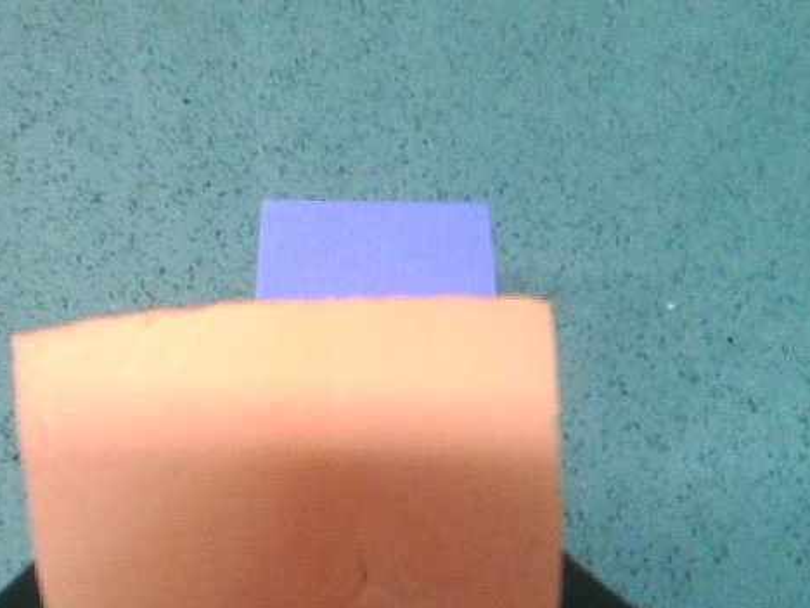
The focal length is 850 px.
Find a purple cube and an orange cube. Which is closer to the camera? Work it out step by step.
Purple cube: at (379, 250), depth ≈ 21.9 cm
Orange cube: at (289, 553), depth ≈ 8.5 cm
Compare the depths: 8.5 < 21.9
Closer: orange cube
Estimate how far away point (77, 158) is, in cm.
31.7
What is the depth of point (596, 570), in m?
0.236
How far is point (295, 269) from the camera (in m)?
0.216
